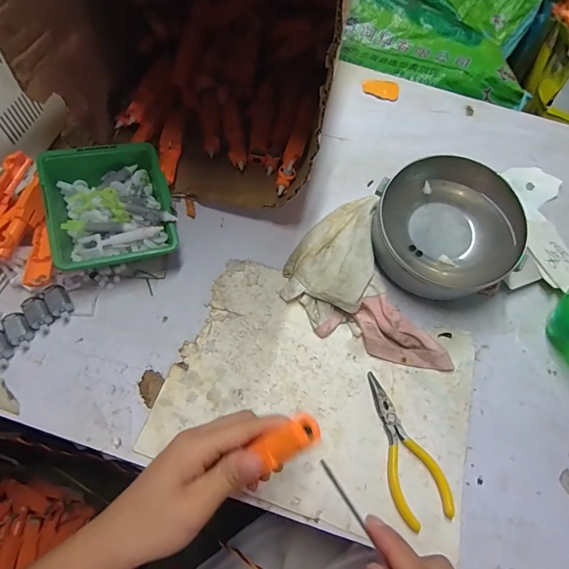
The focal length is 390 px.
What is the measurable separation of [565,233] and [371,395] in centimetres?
33.0

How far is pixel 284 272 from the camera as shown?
1.370 ft

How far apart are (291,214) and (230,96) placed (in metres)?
0.17

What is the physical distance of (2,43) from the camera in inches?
12.63

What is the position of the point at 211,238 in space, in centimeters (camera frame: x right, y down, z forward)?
(-8.1, -5.1, 43.3)

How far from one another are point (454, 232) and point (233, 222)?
0.24m

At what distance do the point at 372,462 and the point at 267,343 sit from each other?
141 mm

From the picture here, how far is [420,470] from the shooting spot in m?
0.34

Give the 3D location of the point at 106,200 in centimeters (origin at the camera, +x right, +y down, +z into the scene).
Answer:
(-17.3, -8.2, 38.3)

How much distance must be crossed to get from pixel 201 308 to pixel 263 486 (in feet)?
0.56

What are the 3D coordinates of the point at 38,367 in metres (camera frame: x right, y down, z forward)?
(-0.219, 0.074, 0.350)

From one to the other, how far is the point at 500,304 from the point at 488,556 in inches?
9.38

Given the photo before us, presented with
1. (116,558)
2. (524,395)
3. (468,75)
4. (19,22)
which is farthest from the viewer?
(468,75)

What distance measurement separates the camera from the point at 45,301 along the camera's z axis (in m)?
0.36

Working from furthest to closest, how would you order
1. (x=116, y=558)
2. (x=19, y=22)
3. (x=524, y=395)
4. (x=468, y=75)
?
(x=468, y=75) → (x=524, y=395) → (x=19, y=22) → (x=116, y=558)

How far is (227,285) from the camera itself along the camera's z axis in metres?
0.41

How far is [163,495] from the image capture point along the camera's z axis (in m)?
0.24

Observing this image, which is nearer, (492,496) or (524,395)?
(492,496)

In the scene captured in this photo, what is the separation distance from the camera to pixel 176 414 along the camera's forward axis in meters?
0.34

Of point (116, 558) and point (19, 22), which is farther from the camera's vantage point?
point (19, 22)

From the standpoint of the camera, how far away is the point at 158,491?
23.8cm

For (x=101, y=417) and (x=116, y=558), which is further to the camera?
(x=101, y=417)

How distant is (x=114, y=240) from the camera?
0.37m
